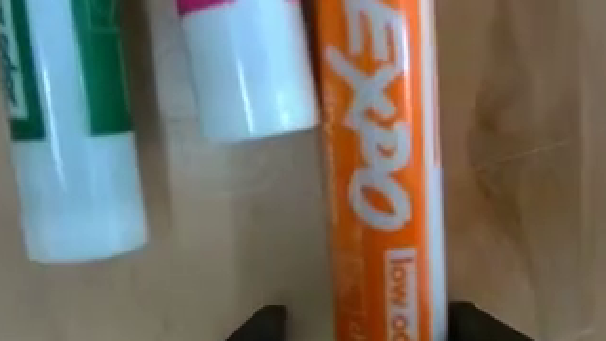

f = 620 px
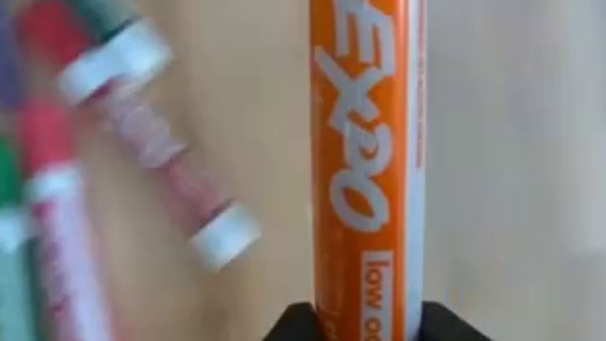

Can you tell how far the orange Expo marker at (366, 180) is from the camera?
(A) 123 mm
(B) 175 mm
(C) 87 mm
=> (C)
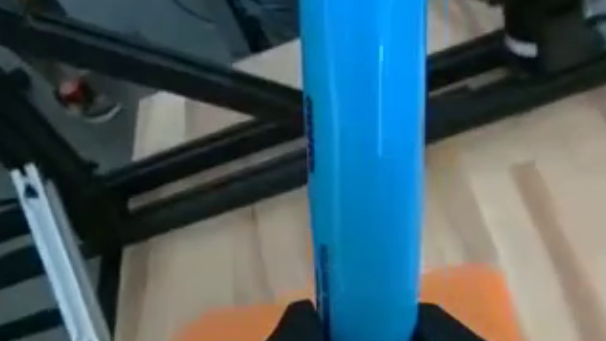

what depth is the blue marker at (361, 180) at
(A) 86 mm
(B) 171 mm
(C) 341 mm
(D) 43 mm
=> (A)
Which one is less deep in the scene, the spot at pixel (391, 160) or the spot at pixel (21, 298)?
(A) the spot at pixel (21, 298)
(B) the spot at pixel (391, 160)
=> (B)
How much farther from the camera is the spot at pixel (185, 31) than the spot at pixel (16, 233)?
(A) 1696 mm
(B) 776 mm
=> (A)
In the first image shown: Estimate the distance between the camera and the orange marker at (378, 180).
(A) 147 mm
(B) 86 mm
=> (B)
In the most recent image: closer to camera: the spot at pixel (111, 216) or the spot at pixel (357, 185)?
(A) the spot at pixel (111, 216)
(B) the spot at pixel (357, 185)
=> (B)
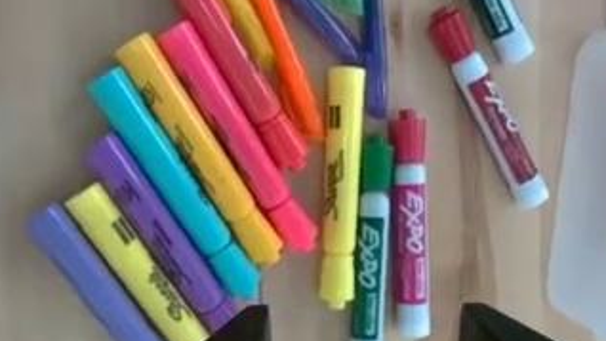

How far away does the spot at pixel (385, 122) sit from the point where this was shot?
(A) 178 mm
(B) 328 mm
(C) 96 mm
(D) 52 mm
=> (B)
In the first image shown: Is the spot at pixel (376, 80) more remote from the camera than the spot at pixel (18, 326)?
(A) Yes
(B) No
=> (B)
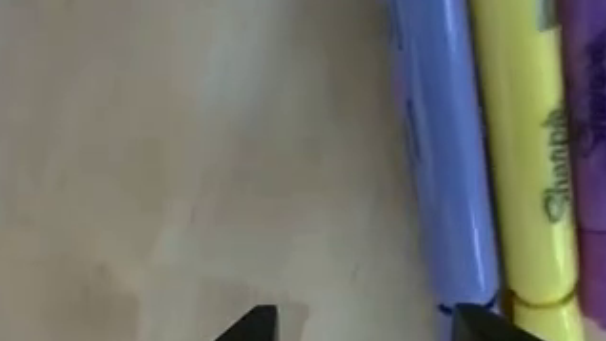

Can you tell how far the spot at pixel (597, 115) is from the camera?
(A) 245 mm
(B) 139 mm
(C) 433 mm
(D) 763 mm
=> (B)
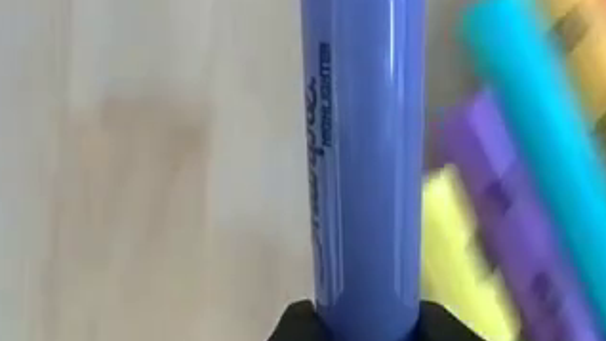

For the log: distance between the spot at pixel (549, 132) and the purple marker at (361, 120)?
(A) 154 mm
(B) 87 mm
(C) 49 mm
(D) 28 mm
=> (B)
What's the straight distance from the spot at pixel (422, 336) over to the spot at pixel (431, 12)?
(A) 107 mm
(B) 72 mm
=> (A)
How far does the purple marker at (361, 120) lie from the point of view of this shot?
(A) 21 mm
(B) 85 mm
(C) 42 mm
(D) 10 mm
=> (B)
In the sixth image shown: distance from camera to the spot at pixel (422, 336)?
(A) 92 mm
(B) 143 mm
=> (A)
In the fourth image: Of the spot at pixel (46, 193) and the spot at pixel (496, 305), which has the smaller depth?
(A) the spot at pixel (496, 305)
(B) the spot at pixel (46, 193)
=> (B)
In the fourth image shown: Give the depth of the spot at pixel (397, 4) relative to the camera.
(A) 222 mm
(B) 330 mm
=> (B)
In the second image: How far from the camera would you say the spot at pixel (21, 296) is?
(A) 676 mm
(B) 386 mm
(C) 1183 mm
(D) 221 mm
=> (D)
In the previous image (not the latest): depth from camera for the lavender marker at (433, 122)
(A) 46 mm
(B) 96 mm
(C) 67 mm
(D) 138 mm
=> (D)
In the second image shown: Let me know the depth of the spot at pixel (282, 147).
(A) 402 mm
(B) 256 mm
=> (B)
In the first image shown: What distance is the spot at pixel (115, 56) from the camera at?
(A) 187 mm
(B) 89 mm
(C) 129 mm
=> (B)
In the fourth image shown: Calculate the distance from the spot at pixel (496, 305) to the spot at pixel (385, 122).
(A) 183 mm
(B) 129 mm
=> (B)
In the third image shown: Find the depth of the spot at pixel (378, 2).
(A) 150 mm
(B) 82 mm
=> (B)
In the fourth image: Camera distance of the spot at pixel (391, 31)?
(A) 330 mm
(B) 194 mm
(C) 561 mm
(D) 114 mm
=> (A)
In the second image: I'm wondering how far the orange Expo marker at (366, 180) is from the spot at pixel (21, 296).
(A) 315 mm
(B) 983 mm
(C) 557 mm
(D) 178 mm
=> (D)
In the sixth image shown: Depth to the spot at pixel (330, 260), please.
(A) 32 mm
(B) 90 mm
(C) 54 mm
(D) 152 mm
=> (B)
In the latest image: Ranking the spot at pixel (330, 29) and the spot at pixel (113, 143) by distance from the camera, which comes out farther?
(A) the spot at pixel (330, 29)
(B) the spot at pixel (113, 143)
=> (B)
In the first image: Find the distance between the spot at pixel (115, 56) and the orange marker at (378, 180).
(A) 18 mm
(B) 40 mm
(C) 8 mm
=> (B)
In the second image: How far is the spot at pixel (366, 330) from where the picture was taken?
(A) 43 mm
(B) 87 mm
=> (B)
